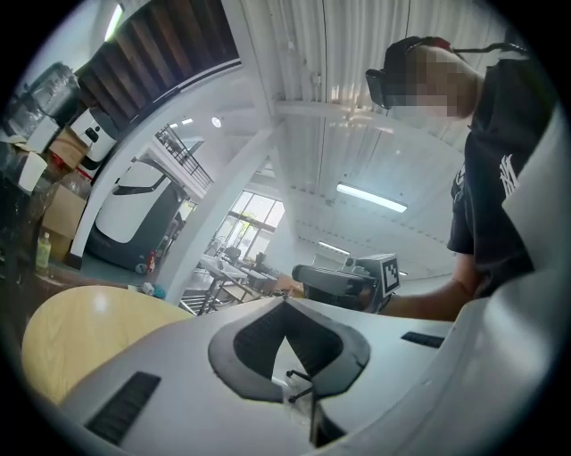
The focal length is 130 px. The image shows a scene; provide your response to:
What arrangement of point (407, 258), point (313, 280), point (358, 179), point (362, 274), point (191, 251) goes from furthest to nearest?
point (407, 258) → point (358, 179) → point (191, 251) → point (362, 274) → point (313, 280)

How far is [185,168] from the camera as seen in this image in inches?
203.21

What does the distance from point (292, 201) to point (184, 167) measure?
5.60m

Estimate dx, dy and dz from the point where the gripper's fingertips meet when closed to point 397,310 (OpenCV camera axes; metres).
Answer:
(0.200, 0.099, 0.076)

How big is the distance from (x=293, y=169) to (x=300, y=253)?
389.3 centimetres

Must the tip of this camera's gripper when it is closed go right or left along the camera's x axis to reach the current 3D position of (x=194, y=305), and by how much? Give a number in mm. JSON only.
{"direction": "left", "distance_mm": 1044}

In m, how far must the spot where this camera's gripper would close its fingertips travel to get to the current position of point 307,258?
5.70

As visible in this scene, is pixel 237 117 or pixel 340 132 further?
pixel 237 117

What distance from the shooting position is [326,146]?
1811mm

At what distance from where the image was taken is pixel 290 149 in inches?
84.53

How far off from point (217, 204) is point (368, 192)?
2.04 m

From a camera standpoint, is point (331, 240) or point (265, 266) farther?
point (265, 266)

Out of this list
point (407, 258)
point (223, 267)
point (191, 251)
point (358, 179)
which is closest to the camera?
point (191, 251)

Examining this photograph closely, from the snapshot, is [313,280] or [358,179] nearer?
[313,280]

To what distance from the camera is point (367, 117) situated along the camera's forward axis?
1.04 meters

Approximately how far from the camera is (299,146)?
6.630 ft

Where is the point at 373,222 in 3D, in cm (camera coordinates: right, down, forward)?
(209.1, -16.0, 289.1)

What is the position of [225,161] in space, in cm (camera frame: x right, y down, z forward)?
(-338.8, -378.9, 674.5)

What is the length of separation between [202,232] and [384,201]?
2.44 m

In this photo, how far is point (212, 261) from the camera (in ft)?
4.79

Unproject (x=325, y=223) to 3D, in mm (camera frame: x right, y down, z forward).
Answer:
(1229, -153, 4099)

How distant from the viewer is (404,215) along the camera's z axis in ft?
7.24

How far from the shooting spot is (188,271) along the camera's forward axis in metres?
1.14

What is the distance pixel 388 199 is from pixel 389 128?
3.442 feet

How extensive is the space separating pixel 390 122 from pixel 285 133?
1.48 metres

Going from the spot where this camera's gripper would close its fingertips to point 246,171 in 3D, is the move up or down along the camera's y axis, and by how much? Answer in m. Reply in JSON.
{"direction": "up", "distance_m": 0.726}

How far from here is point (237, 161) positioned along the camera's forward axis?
1435 millimetres
